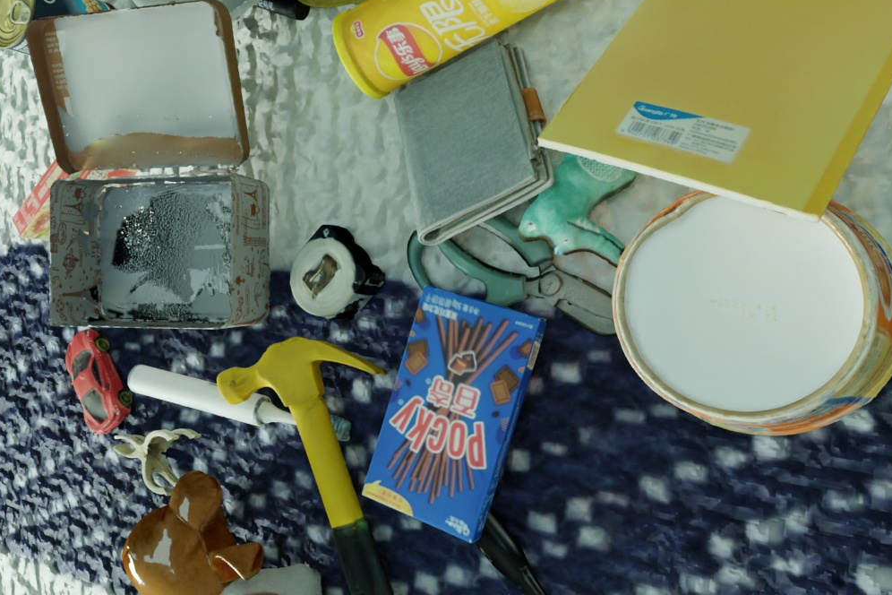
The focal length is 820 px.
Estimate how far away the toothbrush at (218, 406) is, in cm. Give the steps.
Edges: (128, 376), (349, 434)
Real size across the view ≈ 19.4 cm
Size in pixels = √((349 − 128)² + (434 − 376)²) = 228 px
Depth = focal length × real size / size in pixels = 820 × 19.4 / 228 = 69.8 cm
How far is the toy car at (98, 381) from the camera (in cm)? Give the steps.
Edges: (80, 331), (115, 428)
Real size across the view ≈ 10.0 cm
Size in pixels = √((115 − 80)² + (428 − 331)²) = 103 px
Depth = focal length × real size / size in pixels = 820 × 10.0 / 103 = 79.6 cm
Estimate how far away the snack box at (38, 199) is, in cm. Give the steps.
Edges: (23, 238), (120, 169)
Real size across the view ≈ 11.4 cm
Size in pixels = √((120 − 23)² + (238 − 169)²) = 119 px
Depth = focal length × real size / size in pixels = 820 × 11.4 / 119 = 78.6 cm
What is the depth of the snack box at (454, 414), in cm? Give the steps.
Edges: (486, 302), (420, 521)
Real size across the view ≈ 15.8 cm
Size in pixels = √((486 − 420)² + (521 − 302)²) = 229 px
Depth = focal length × real size / size in pixels = 820 × 15.8 / 229 = 56.6 cm
